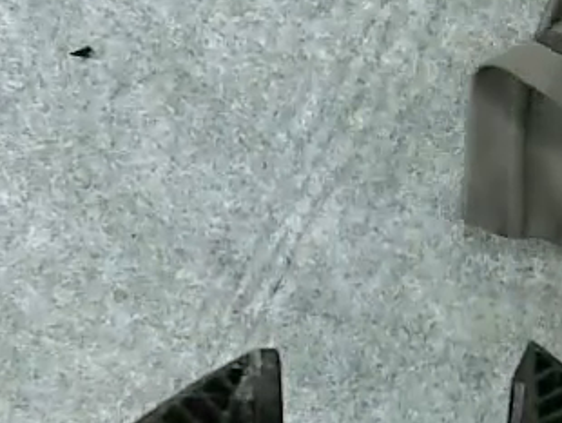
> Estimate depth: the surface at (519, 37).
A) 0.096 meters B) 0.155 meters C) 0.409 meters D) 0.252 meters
D
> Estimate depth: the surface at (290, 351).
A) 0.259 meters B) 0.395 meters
A
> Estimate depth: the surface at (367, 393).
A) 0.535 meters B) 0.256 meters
B
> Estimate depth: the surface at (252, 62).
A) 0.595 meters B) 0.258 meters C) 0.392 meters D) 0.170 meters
B
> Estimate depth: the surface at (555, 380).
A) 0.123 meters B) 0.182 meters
A
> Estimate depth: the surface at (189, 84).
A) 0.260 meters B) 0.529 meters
A
